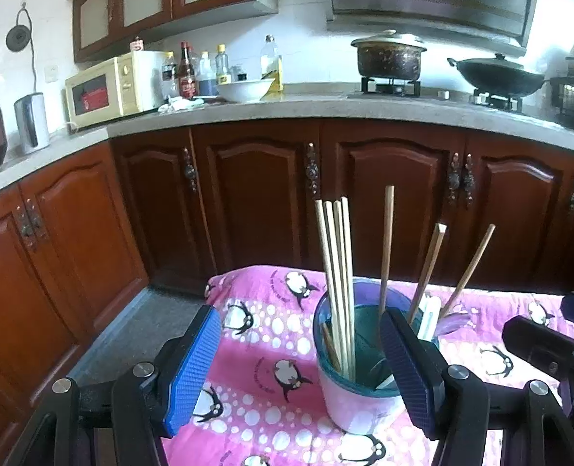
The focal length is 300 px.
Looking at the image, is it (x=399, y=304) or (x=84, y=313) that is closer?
(x=399, y=304)

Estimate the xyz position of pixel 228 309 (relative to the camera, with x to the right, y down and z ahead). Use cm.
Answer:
(-8.9, 11.5, 43.7)

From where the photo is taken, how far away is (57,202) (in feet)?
2.501

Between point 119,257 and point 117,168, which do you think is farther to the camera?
point 119,257

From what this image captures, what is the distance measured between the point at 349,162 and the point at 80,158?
0.890 meters

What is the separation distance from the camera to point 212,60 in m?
1.086

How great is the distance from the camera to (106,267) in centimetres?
101.6

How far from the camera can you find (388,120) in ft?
2.277

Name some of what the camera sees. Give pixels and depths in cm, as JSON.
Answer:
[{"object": "pot", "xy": [388, 54], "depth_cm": 74.1}, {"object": "teal liner", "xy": [366, 344], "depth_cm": 28.5}, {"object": "grey counter", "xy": [351, 110], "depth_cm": 69.4}, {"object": "floor", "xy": [127, 336], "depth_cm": 105.2}, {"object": "pink penguin cloth", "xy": [264, 428], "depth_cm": 28.0}, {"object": "wok", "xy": [497, 74], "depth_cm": 67.3}]

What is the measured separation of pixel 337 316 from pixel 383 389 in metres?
0.087

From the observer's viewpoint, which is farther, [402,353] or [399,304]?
[399,304]

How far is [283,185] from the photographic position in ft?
2.840

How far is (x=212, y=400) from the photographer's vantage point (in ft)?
1.025

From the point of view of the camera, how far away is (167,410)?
2.71 inches

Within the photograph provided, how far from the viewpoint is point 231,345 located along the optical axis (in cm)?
38.5

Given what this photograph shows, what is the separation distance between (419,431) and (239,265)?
87.5 centimetres

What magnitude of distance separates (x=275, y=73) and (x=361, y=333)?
1047 mm

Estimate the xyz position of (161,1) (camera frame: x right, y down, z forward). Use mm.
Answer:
(-535, -975, 891)
